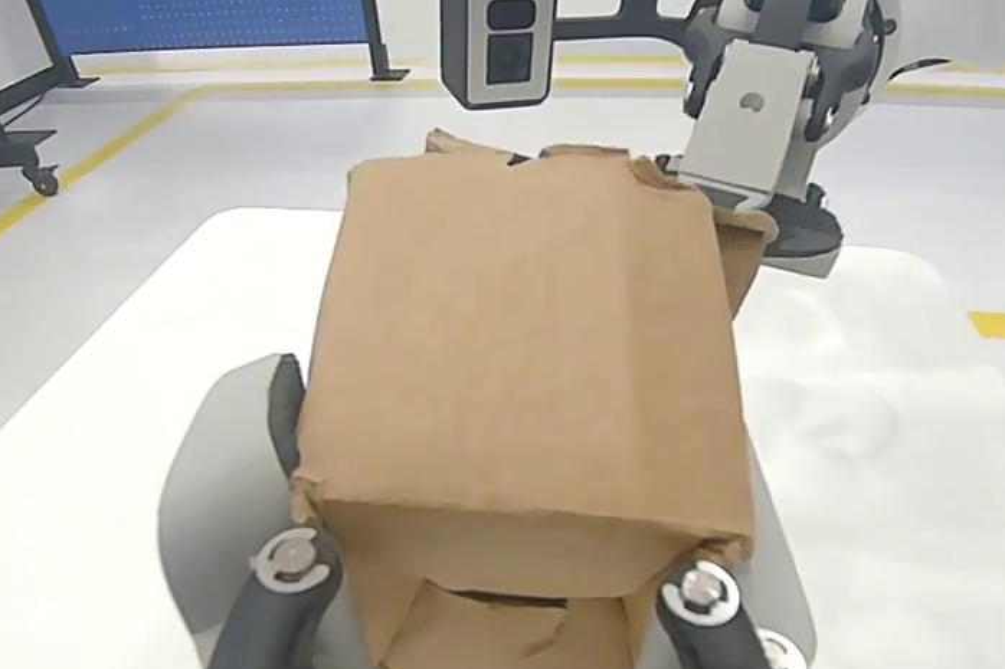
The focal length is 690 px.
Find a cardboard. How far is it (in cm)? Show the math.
Location: (524, 430)
Edges: (305, 401), (746, 449)
Apparent size = √((746 − 305)² + (449 − 401)²) = 444 px
Physical size ≈ 6.7 cm
Depth = focal length × physical size ÷ apparent size = 690 × 6.7 ÷ 444 = 10.4 cm
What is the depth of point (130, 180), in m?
2.204
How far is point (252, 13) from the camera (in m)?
2.784
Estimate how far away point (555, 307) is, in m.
0.109
